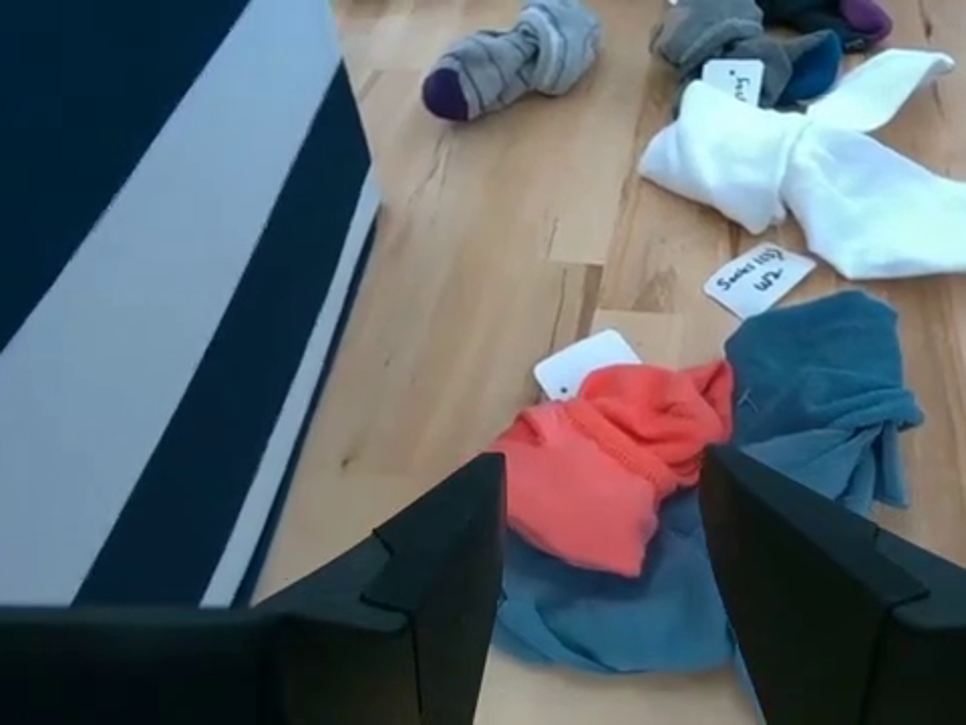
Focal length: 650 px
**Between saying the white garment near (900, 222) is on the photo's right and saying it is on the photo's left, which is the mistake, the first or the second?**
the second

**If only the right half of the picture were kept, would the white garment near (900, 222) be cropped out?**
no

